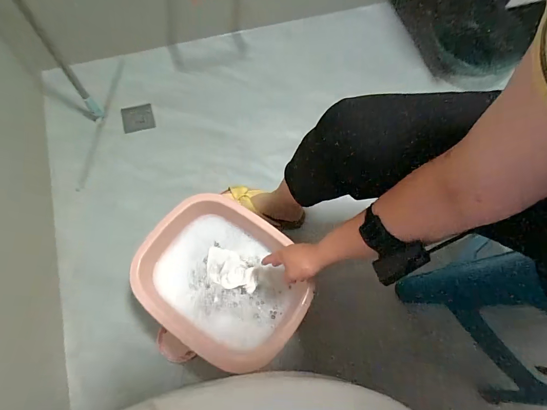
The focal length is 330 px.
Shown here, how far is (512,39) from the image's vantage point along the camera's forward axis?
95.7cm

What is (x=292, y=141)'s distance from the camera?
1025mm

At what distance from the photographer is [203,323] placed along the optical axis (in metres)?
0.705

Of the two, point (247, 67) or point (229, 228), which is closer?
point (229, 228)

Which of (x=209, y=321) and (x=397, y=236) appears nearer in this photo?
(x=397, y=236)

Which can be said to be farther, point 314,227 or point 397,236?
point 314,227

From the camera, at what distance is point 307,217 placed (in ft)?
2.990

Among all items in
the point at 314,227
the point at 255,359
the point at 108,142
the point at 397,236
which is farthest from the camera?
the point at 108,142

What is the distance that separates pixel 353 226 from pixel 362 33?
1252 millimetres

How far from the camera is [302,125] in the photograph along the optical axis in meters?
1.062

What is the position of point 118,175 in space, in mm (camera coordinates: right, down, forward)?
(-479, -93, 1013)

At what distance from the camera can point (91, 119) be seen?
1034 mm

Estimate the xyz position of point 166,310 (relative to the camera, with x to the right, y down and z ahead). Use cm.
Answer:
(-21.3, 21.1, 65.2)

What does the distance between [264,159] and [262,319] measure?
0.501 meters

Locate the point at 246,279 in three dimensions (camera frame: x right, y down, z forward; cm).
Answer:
(-6.1, 16.8, 73.7)

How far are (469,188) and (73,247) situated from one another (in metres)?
0.894

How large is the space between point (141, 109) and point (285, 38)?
59.2cm

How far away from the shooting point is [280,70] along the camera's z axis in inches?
46.51

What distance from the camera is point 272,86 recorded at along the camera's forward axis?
1.131 meters

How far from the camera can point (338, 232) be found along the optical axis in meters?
0.505

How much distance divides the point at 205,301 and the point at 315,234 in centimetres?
36.3

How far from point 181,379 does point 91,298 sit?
0.995ft

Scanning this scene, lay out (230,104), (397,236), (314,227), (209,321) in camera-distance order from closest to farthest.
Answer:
(397,236)
(209,321)
(314,227)
(230,104)
